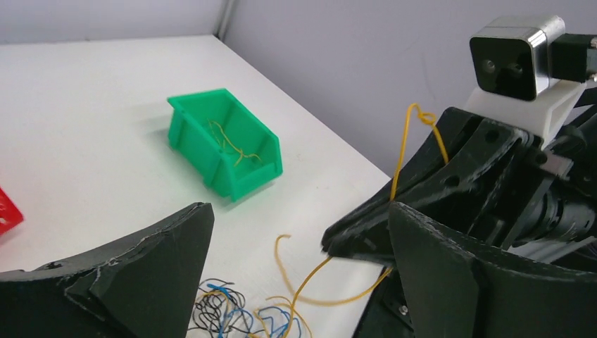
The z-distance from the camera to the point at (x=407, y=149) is 78.5 cm.
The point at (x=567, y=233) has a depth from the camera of 22.8 cm.
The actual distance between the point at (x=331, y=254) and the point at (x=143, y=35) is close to 74.4 cm.
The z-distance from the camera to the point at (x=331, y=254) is 18.0 cm.
